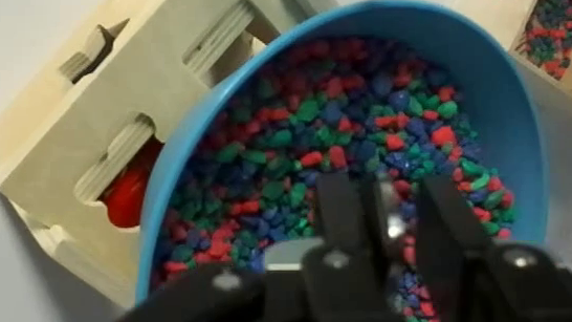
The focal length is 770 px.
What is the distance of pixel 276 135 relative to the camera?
0.253 meters

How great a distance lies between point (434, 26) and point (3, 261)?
0.845ft

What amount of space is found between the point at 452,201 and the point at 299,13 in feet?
0.519

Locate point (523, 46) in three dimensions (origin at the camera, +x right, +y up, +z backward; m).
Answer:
(0.168, 0.081, -0.549)

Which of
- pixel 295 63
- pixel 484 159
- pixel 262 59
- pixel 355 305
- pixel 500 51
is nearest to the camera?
pixel 355 305

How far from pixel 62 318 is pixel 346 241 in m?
0.323

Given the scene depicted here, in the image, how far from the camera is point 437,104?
29.0cm

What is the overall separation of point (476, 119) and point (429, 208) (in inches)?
5.75

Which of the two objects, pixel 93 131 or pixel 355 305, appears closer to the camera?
pixel 355 305

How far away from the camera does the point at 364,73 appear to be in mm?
273

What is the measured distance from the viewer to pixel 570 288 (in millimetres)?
122

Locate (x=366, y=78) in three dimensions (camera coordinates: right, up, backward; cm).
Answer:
(2.8, 3.0, -27.5)

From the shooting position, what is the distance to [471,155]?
0.998ft

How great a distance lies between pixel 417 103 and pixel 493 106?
1.28 inches

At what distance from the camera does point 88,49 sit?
1.200 feet

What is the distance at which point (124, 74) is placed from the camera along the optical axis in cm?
27.1

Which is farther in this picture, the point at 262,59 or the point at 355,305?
the point at 262,59

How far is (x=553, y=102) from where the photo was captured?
0.548 m

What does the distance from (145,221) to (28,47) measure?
0.183 metres

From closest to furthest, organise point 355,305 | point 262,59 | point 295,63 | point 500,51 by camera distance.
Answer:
point 355,305 < point 262,59 < point 295,63 < point 500,51

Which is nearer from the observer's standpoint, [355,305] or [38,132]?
[355,305]

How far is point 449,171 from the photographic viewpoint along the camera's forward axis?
295mm

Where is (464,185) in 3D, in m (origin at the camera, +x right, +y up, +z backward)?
(0.069, -0.009, -0.301)
